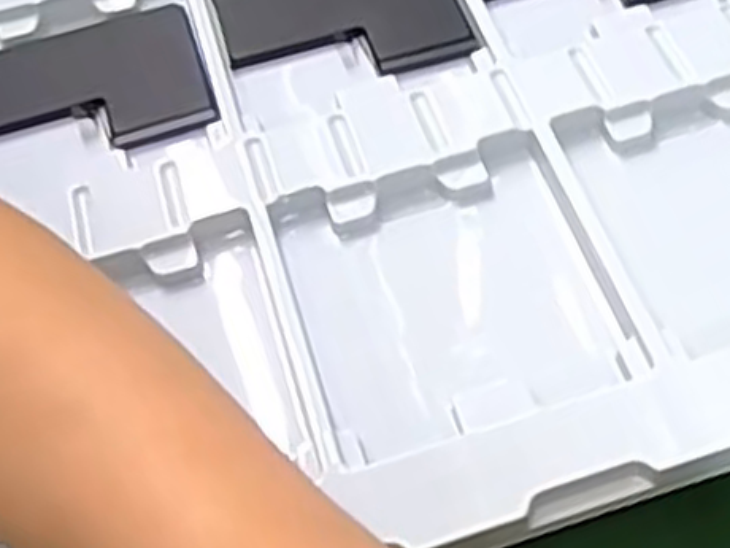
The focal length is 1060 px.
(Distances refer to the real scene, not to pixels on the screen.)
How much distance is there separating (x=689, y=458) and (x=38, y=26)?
0.29 meters

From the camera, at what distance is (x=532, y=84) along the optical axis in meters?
0.36

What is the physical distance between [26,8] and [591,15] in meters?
0.22

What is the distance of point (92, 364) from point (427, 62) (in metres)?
0.19

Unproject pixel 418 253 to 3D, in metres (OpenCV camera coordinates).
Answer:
(0.018, -0.007, 0.348)

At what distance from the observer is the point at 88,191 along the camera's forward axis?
360 mm

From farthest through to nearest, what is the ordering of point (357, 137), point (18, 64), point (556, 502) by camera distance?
point (18, 64) → point (357, 137) → point (556, 502)

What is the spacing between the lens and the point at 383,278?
0.35 metres

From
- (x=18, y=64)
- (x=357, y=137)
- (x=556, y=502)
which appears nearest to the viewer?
(x=556, y=502)

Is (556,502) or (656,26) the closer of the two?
(556,502)

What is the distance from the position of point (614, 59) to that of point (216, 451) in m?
0.22

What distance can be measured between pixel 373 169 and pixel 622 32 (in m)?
0.11

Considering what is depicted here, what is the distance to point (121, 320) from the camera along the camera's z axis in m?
0.26

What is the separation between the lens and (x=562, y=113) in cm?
35.8

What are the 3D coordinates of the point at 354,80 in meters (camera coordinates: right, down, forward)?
(-0.004, -0.071, 0.386)

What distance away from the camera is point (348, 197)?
0.35m

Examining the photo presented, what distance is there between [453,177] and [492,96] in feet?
0.11

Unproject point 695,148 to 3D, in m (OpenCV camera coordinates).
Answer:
(0.114, -0.043, 0.358)

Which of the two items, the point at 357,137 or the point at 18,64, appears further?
the point at 18,64

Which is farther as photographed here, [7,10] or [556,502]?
[7,10]

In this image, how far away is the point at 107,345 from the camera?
0.819 feet

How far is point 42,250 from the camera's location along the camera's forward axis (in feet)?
0.90

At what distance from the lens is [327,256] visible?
35.0 centimetres
